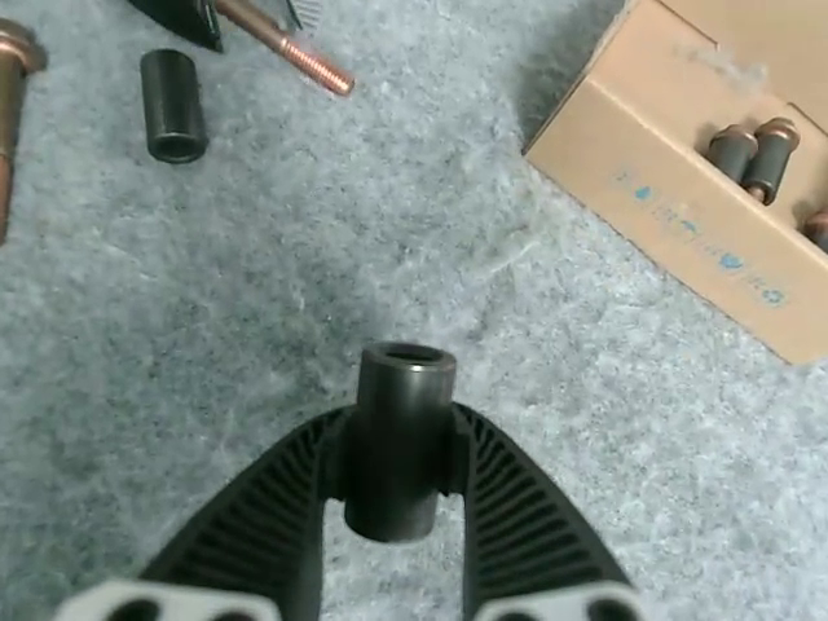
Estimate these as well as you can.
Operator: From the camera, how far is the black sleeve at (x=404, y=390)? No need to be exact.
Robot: Looks like 11 cm.
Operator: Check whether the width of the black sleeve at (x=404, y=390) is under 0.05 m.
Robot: yes
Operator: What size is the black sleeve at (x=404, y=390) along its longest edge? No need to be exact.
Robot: It comes to about 4 cm.
